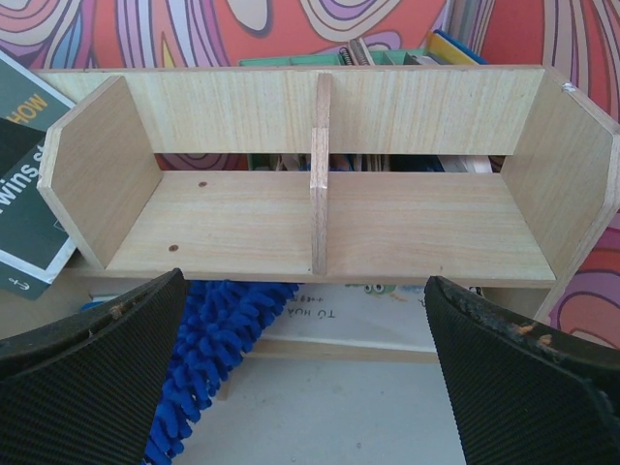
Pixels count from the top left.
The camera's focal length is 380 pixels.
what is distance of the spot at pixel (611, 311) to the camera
~0.401 m
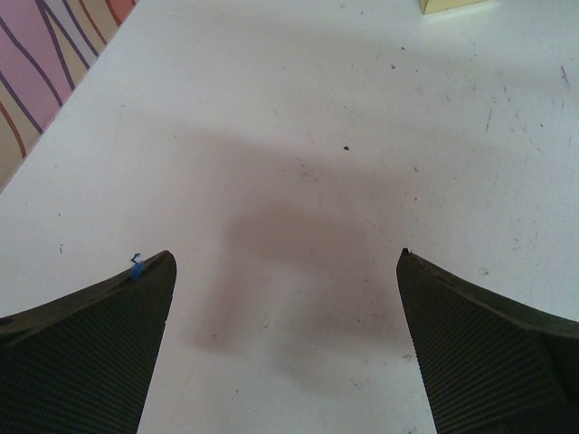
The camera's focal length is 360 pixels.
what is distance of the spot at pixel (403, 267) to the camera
~0.144 m
